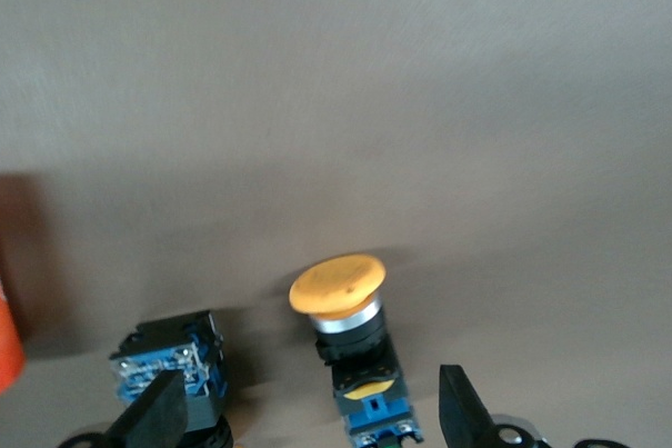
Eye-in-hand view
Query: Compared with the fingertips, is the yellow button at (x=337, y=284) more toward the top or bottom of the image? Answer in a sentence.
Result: The yellow button at (x=337, y=284) is closer to the top edge than the fingertips.
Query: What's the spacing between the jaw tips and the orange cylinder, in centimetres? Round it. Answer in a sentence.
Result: The gap between the jaw tips and the orange cylinder is about 12 cm.
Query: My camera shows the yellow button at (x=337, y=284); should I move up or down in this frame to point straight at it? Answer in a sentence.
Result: Seen from the hand camera, aiming at the yellow button at (x=337, y=284) calls for a shift up.
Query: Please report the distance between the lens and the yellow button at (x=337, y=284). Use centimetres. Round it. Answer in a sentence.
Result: The distance from the camera to the yellow button at (x=337, y=284) is 17 cm.
